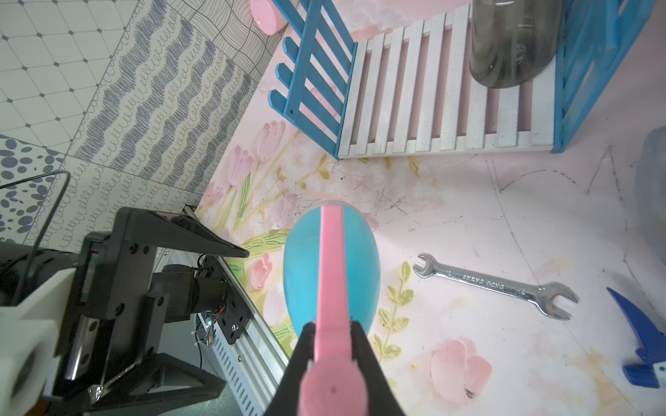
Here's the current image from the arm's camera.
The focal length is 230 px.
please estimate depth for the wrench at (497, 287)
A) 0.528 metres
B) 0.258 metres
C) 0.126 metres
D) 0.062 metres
B)
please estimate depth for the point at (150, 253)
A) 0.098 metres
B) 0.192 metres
B)
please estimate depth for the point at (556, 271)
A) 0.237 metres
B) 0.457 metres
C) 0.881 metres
A)
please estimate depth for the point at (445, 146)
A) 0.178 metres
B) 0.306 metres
B)
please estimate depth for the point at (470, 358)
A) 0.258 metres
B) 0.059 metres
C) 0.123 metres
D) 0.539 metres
A)
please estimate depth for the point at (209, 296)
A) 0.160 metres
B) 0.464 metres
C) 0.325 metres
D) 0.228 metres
B)
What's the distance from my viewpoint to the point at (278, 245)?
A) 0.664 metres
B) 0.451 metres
B)
